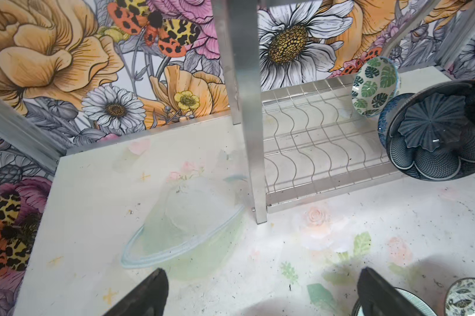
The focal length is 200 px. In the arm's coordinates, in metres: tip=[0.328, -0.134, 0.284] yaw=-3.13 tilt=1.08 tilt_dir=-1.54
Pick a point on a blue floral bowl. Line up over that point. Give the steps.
Blue floral bowl: pixel (438, 147)
Where the gripper would land: (268, 308)
Gap right in the picture ≈ 0.223 m
Gap up in the picture ≈ 0.150 m
Picture right, in the arm's axes = (cos(yaw), sin(yaw)) = (cos(-3.13), sin(-3.13)) = (-1.000, -0.012)
Picture up, in the arm's axes = (-sin(yaw), cos(yaw)) = (0.012, -1.000)
Move = gap right · picture right + gap up · picture up = 0.223 · (-1.000, -0.012) + 0.150 · (0.012, -1.000) = (-0.221, -0.153) m
Goal = tip + move = (0.328, -0.134) + (-0.221, -0.153) = (0.107, -0.287) m
Length of the move = √((-0.221)² + (-0.153)²) = 0.269 m
Lined up before moving (within 0.02 m)? 0.269 ≥ 0.02, so no
